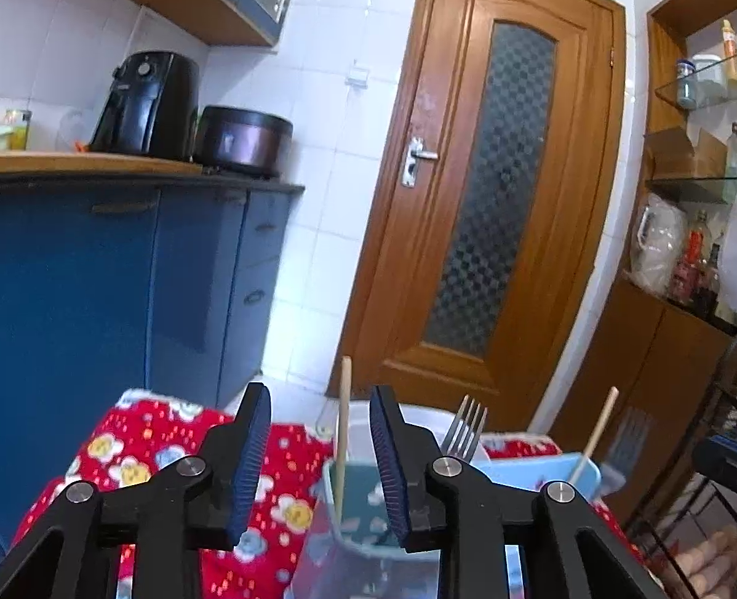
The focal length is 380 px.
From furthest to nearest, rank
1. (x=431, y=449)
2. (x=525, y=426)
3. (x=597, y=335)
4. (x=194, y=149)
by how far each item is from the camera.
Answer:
(x=525, y=426) > (x=597, y=335) > (x=194, y=149) > (x=431, y=449)

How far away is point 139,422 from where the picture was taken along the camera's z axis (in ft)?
1.06

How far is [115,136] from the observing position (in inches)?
26.74

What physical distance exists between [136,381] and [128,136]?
54.9 cm

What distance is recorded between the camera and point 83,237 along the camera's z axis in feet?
1.39

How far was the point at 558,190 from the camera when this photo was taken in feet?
4.03

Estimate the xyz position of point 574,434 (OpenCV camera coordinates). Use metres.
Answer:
(0.726, 0.461, 1.125)

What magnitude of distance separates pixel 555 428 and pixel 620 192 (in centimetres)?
92.5

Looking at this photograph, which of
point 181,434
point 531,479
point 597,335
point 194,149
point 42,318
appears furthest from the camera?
point 597,335

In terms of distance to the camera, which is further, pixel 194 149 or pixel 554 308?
pixel 554 308

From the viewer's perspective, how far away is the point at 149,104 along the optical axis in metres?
0.67

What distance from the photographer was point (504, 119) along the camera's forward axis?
47.09 inches

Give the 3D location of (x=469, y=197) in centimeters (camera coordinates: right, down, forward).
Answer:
(36.3, -35.5, 128.2)

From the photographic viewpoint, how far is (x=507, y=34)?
1.10 meters

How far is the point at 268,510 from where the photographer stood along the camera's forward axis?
11.14 inches

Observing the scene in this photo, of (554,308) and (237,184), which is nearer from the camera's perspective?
(237,184)

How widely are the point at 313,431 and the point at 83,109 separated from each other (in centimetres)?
105.0

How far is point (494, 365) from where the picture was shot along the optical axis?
141.5cm

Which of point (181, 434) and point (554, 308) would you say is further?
point (554, 308)

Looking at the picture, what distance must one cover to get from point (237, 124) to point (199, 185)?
16.05 inches

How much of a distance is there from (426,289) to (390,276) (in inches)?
5.39

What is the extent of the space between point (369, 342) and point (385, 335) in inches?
2.66

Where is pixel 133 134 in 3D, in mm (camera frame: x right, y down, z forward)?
(-520, -377, 680)
